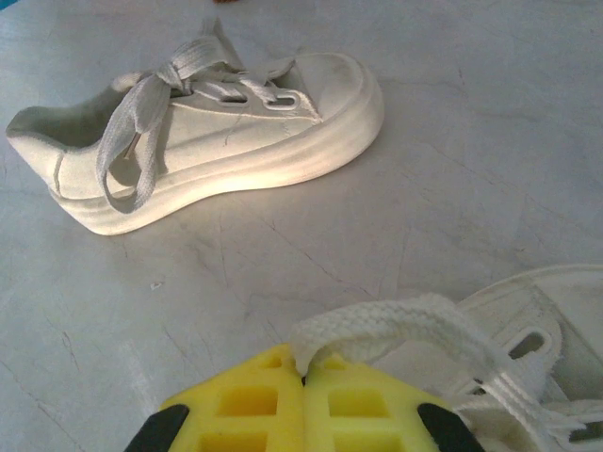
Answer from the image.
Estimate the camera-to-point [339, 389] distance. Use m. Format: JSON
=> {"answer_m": 0.071}
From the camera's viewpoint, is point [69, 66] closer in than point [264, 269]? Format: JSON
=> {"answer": false}
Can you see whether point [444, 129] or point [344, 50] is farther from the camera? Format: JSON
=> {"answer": "point [344, 50]"}
